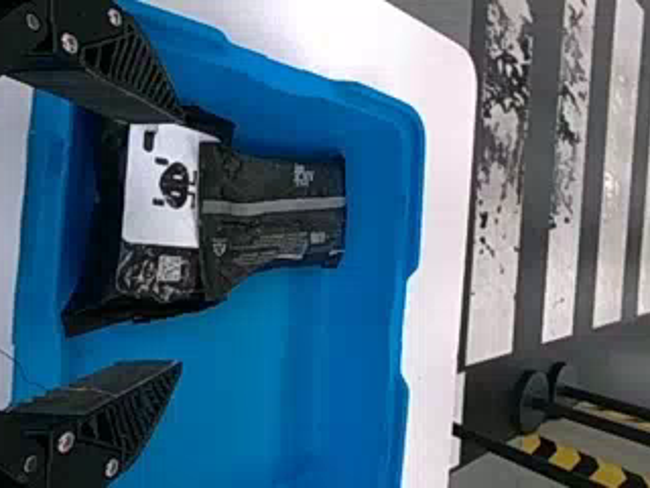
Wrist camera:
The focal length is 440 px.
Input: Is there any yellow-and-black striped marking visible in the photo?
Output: Yes, at the lower right.
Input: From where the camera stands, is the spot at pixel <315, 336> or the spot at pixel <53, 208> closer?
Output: Pretty sure it's the spot at pixel <53, 208>.
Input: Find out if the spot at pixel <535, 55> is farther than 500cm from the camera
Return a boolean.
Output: false
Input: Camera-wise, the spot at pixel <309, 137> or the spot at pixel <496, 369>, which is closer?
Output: I'd say the spot at pixel <309, 137>.
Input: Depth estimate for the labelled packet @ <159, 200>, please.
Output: About 22.7cm.
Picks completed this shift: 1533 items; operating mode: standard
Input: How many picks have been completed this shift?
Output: 1533 items
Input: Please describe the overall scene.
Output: Two black gripper fingers with ribbed sides reach in from the left over a blue bin that holds dark packaging, including a black pouch with a grey stripe and a white printed panel. The bin rests on a white surface. To the right, there is a dark area with worn white stripes and some black bars near yellow-and-black markings.
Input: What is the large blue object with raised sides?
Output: A plastic bin.
